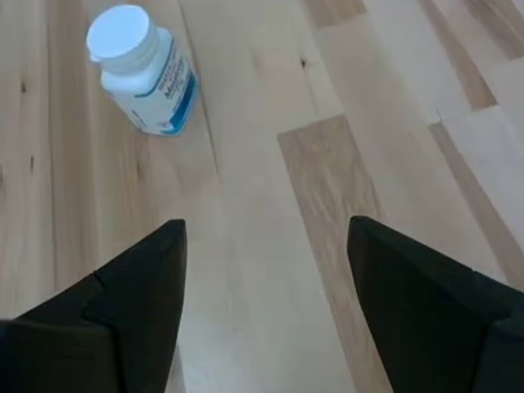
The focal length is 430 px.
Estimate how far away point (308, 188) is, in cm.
26.4
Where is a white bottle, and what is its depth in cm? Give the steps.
Location: (147, 72)
Endpoints: (98, 16), (186, 118)
Span in the image = √((186 − 98)² + (118 − 16)²) = 135 px
Actual span ≈ 8.5 cm
Depth = focal length × actual span / span in the image = 430 × 8.5 / 135 = 27.1 cm
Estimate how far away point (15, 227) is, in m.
0.303
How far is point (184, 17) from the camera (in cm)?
35.1
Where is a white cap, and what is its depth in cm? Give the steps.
Location: (123, 29)
Endpoints: (87, 38), (158, 38)
Span in the image = 158 − 87 = 71 px
Actual span ≈ 4.1 cm
Depth = focal length × actual span / span in the image = 430 × 4.1 / 71 = 24.8 cm
